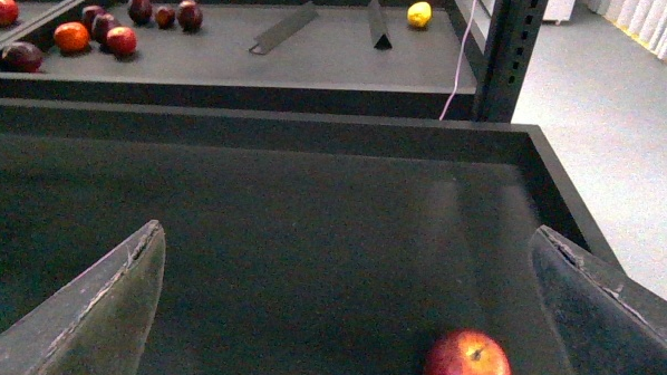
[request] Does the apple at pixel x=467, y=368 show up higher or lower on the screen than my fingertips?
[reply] In the 2D image, the apple at pixel x=467, y=368 appears lower than the fingertips.
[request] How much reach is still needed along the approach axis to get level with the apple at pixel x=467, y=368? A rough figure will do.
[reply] 7 inches from the fingertips.
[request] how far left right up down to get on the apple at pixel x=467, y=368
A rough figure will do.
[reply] Move 5 inches to the right and 13 inches down.
